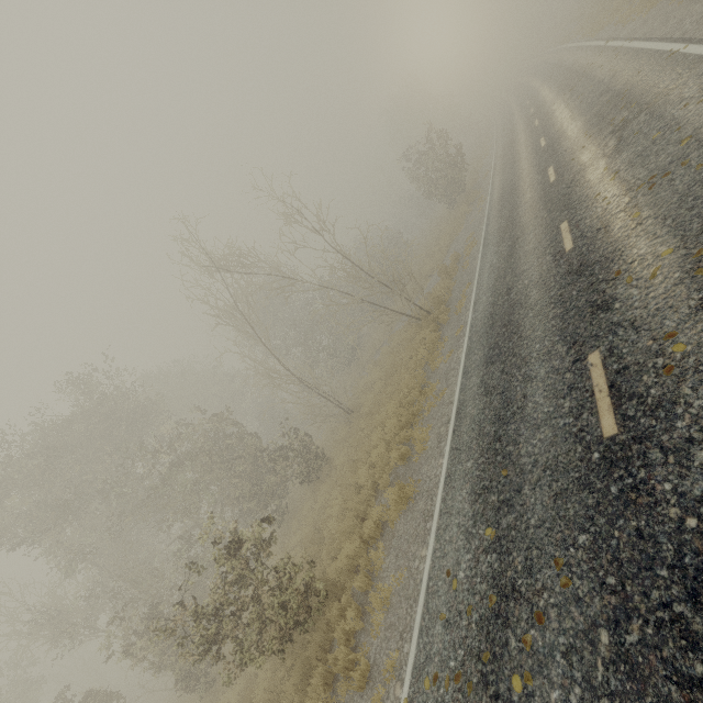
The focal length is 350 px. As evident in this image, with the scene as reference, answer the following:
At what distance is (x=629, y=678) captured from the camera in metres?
2.79

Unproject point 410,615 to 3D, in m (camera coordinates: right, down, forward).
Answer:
(1.00, 4.48, 5.96)

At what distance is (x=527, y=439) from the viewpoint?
213 inches

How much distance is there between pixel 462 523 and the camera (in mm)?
5773

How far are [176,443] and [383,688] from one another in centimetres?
1386

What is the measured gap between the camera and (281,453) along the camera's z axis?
55.8 feet

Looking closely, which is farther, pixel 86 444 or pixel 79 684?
pixel 79 684

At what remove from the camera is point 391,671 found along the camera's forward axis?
5570mm

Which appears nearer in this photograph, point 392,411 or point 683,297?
point 683,297

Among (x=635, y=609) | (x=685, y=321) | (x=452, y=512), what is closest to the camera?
(x=635, y=609)

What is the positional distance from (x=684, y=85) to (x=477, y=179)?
22.5 metres

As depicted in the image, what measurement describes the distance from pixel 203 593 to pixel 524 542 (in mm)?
18516

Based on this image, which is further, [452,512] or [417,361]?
[417,361]

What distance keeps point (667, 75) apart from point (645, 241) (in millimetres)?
6227

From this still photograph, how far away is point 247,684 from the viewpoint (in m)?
10.4

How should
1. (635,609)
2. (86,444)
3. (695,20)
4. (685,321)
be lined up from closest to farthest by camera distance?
(635,609)
(685,321)
(695,20)
(86,444)

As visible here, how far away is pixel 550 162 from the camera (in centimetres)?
1241

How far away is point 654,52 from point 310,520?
18.6 m

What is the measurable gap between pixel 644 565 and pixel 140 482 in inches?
759

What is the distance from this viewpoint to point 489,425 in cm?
665

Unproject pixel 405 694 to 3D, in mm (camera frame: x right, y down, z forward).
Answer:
(757, 4780, 4895)

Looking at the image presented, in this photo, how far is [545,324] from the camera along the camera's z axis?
6801 mm
